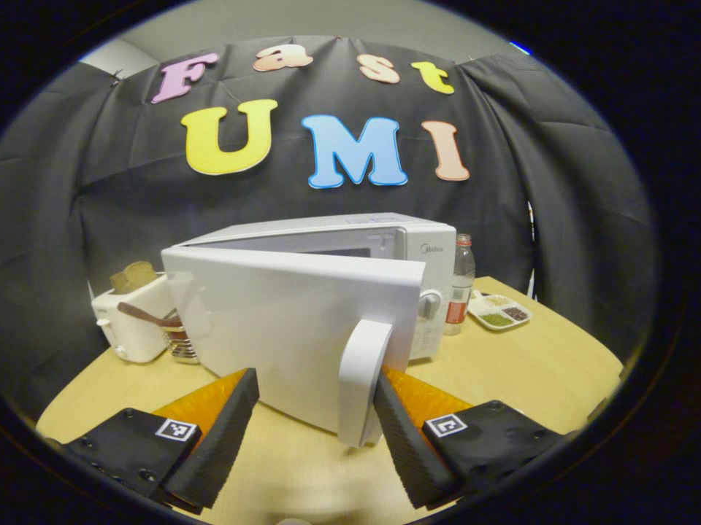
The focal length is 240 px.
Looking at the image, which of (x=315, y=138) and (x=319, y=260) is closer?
(x=319, y=260)

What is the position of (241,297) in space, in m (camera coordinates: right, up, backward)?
(-0.097, -0.036, -0.189)

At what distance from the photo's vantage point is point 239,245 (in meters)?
0.307

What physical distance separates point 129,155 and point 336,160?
0.783m

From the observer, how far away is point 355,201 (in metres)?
0.768

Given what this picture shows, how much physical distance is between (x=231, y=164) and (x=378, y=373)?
2.523 feet

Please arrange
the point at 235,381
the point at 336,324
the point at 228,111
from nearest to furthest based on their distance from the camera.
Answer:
1. the point at 235,381
2. the point at 336,324
3. the point at 228,111

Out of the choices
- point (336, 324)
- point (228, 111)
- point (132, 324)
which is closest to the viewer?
point (336, 324)

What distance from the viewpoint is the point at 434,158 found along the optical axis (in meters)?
0.804

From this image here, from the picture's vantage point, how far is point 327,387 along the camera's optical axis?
0.182 m

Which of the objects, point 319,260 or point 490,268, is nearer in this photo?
point 319,260

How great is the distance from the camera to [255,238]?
0.308 m

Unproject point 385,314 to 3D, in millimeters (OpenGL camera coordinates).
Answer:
(22, -35, -137)

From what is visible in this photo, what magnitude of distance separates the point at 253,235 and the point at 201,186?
493 millimetres

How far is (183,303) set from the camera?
0.885ft

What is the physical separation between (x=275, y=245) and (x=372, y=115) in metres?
0.763

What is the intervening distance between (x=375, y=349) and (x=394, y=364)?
0.036 metres

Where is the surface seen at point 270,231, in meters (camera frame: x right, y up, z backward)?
(-0.112, 0.051, -0.313)

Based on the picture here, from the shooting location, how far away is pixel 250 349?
21.5 cm

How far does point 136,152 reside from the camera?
473 millimetres

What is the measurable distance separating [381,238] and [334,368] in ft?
0.722

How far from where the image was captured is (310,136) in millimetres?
687

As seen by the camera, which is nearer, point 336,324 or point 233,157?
point 336,324
